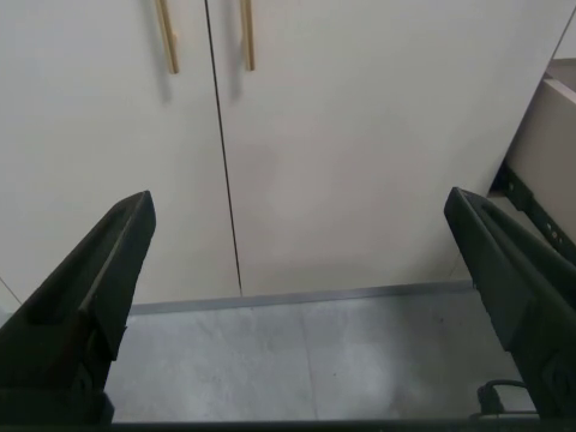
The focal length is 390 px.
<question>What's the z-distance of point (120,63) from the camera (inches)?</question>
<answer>Approximately 16.4 inches</answer>
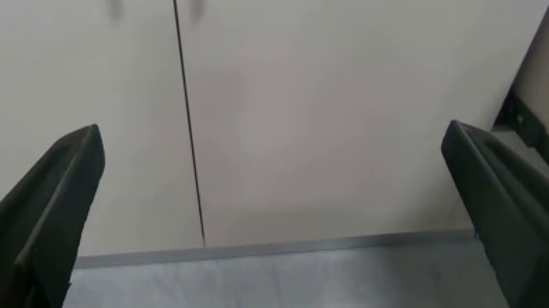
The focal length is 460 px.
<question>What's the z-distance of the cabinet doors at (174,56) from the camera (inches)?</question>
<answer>Approximately 19.2 inches</answer>
